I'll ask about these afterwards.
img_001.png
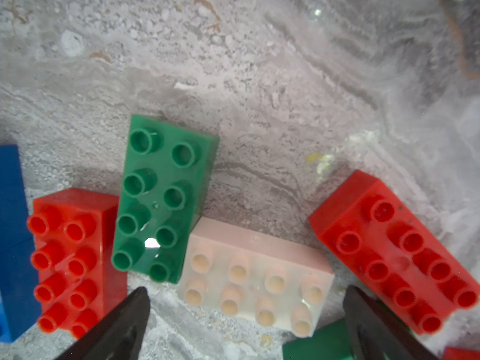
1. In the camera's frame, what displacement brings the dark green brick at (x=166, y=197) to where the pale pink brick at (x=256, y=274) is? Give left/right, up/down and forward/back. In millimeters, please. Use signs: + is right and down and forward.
+35, +31, +8
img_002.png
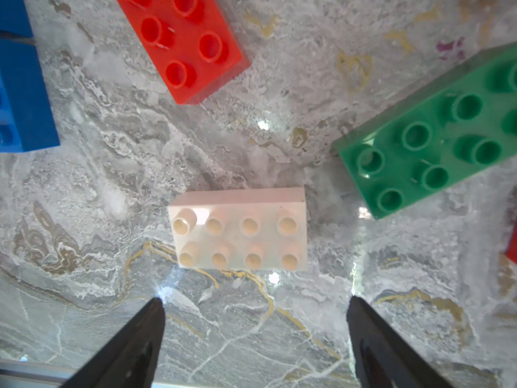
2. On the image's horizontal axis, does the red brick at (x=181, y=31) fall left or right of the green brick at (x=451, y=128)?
left
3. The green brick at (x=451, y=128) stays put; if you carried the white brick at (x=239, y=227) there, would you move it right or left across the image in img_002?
right
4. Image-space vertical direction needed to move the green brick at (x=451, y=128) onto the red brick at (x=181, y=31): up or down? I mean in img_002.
up
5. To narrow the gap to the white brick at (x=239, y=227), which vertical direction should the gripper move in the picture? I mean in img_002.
up
